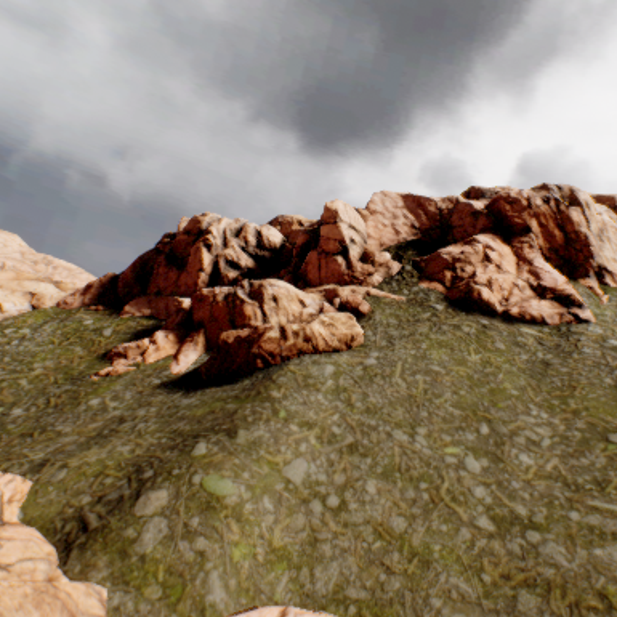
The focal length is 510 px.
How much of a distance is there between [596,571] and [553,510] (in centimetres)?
353

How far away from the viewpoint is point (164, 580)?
2013 cm

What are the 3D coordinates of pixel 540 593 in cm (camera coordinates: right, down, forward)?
(866, 1041, 1958)

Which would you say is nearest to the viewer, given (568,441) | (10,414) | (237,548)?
(237,548)

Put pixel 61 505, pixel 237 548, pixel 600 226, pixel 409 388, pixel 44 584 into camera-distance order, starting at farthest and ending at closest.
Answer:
pixel 600 226 > pixel 409 388 > pixel 61 505 > pixel 237 548 > pixel 44 584

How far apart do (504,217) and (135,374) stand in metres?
37.2

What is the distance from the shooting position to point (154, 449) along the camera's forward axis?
27.2 meters

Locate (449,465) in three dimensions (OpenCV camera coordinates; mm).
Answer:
(7226, 7799, 26496)

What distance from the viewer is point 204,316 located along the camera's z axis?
147 feet

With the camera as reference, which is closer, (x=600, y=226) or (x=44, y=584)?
(x=44, y=584)

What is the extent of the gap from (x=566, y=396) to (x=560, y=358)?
5624 mm

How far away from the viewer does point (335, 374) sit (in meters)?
33.1

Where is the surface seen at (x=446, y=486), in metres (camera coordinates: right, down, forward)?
(6.69, 8.36, 25.21)

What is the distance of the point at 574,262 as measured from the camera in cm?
4917

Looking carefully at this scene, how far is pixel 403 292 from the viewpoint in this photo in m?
46.1

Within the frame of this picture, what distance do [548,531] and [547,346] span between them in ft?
63.5

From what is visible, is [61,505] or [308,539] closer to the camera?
[308,539]

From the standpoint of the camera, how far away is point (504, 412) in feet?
101

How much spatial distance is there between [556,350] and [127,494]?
30.4m

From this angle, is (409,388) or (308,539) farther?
(409,388)

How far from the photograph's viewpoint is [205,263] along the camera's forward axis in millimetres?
53758

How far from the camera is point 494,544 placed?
22.1 m

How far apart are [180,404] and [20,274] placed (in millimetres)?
40655
